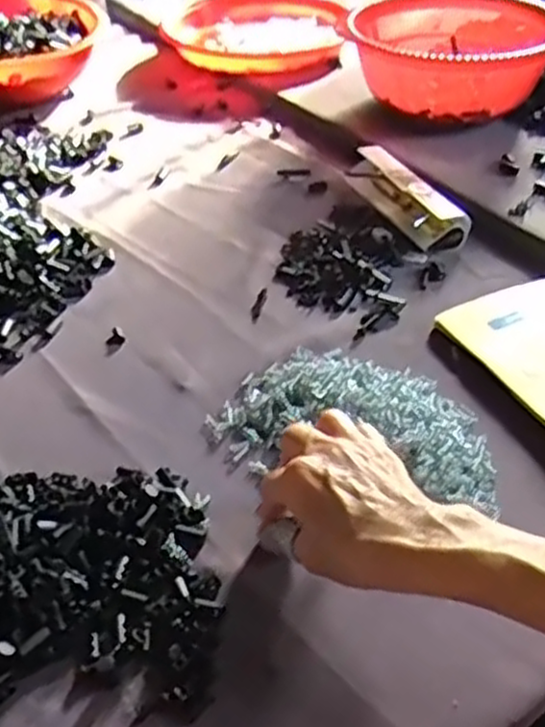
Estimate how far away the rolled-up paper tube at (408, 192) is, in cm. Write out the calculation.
Edge pixels: (356, 150), (468, 236)
Actual size ≈ 13.1 cm
Size in pixels = sqrt((468 - 356)^2 + (236 - 150)^2) = 141 px
Focal length ≈ 750 px
Depth = focal length * actual size / size in pixels = 750 * 13.1 / 141 = 69.7 cm
